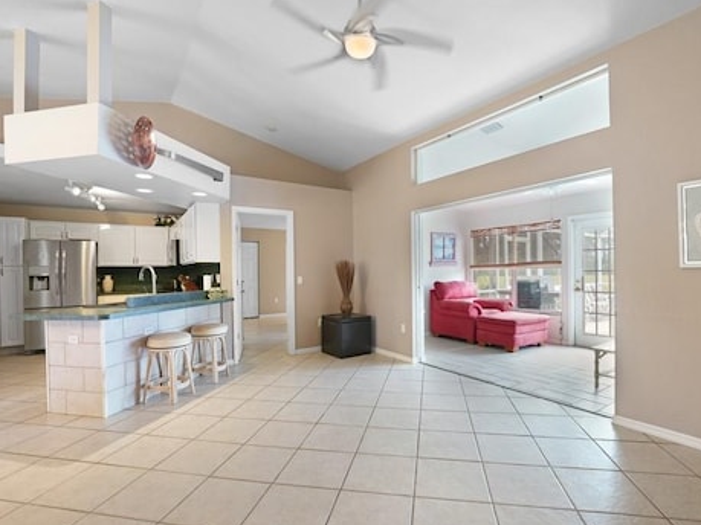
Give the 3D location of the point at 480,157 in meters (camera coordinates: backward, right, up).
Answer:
(-3.91, 1.40, 1.11)

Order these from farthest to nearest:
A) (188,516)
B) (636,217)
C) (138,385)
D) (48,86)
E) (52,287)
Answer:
1. (52,287)
2. (48,86)
3. (138,385)
4. (636,217)
5. (188,516)

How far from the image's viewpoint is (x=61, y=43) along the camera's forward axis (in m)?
3.51

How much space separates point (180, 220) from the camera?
5898 mm

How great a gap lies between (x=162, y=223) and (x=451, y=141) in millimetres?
5236

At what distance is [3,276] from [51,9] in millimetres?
4439

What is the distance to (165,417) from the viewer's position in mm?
3161

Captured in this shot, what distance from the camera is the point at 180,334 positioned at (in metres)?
3.58

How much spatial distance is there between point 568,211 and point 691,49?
3.86 meters

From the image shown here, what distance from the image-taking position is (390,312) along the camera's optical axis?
16.9ft

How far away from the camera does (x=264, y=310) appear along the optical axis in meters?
9.26

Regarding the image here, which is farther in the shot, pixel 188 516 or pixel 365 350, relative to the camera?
pixel 365 350

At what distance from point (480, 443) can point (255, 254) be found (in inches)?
295

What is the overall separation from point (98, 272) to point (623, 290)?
759 centimetres

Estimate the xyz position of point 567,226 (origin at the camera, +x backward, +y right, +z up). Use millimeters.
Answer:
(-5946, 3603, 581)

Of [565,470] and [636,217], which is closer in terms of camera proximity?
[565,470]

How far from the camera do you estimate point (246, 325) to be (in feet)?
26.5

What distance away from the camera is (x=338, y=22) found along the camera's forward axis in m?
3.02

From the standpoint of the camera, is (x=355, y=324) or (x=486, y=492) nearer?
(x=486, y=492)

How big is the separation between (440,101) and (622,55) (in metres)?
1.58

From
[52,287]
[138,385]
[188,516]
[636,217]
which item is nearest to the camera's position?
[188,516]

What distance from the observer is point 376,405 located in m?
3.29

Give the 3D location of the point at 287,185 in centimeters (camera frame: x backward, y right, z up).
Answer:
(-550, -90, 112)
